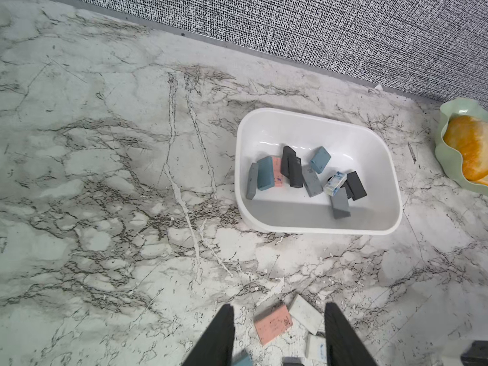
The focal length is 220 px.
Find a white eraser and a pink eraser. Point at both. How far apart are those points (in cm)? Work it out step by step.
White eraser: pixel (302, 311), depth ≈ 28.0 cm
Pink eraser: pixel (276, 323), depth ≈ 26.7 cm
Gap in the image plane ≈ 3.4 cm
Depth gap = 28.0 − 26.7 = 1.3 cm
Distance = √(gap in the image plane² + depth gap²) = √(3.4² + 1.3²) = 3.6 cm
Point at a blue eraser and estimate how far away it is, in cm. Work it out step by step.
Position in the image: (265, 164)
Opposite edges: (265, 157), (266, 189)
Span in the image = √((266 − 265)² + (189 − 157)²) = 32 px
Actual span ≈ 4.6 cm
Distance from the camera = focal length × actual span / span in the image = 220 × 4.6 / 32 = 31.6 cm
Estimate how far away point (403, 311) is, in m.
0.331
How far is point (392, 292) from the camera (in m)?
0.336
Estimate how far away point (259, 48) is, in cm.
42.4
